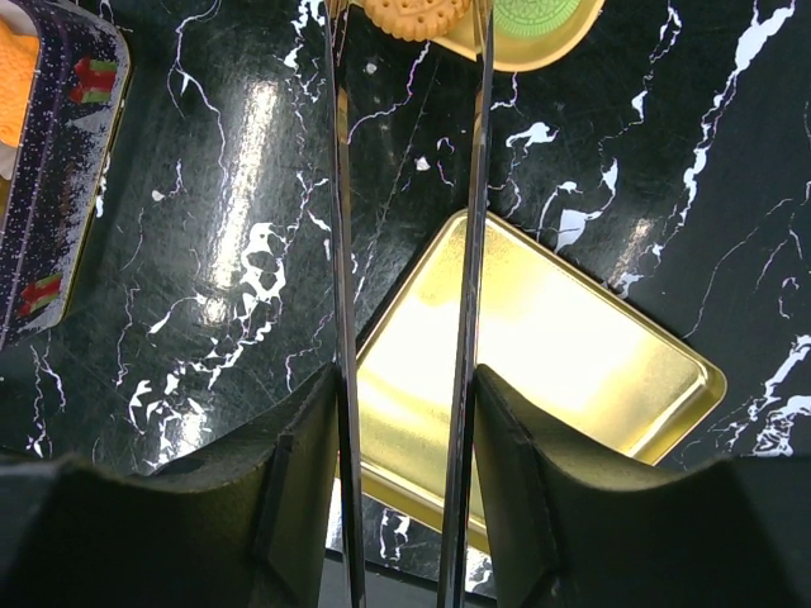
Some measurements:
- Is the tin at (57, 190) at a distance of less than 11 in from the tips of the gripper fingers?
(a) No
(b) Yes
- b
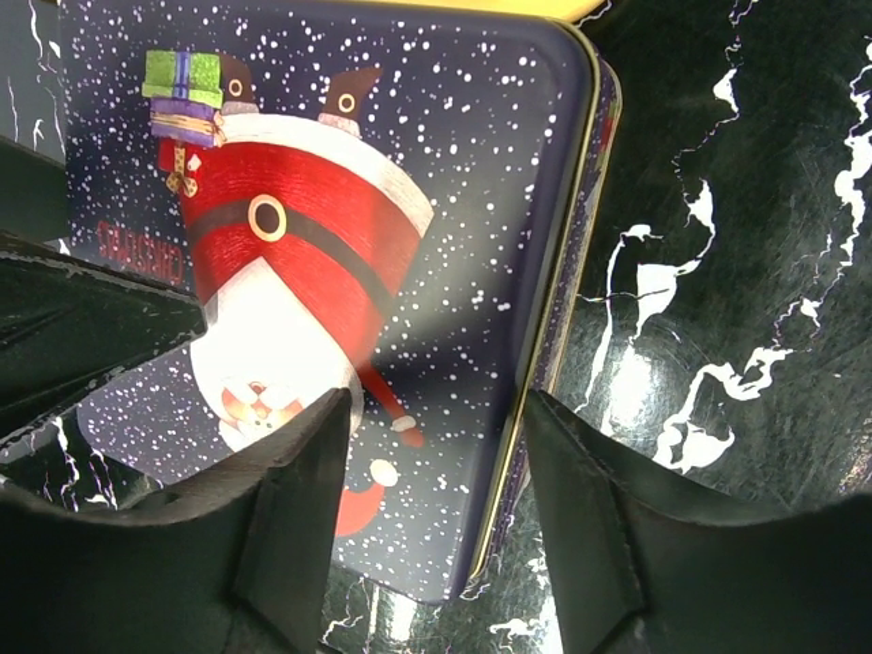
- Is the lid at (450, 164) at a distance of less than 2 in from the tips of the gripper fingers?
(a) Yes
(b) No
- b
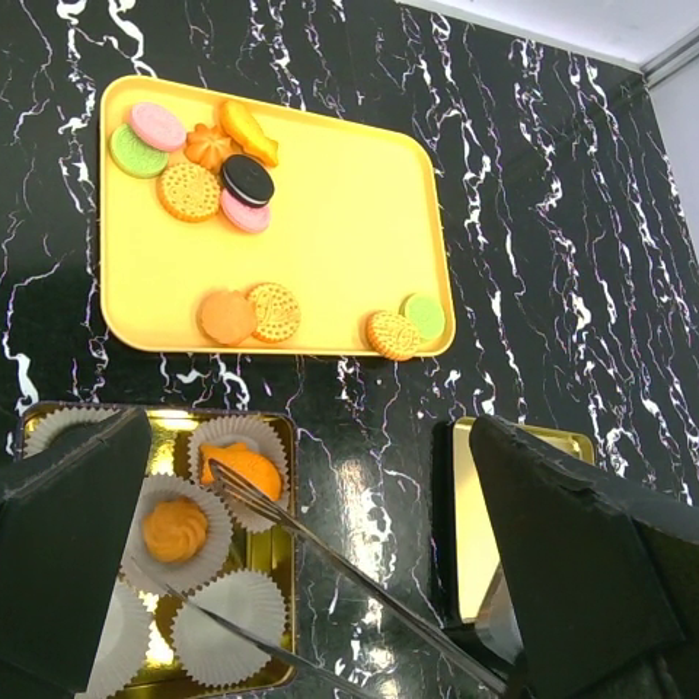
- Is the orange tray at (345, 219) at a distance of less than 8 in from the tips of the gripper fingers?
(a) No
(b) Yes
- a
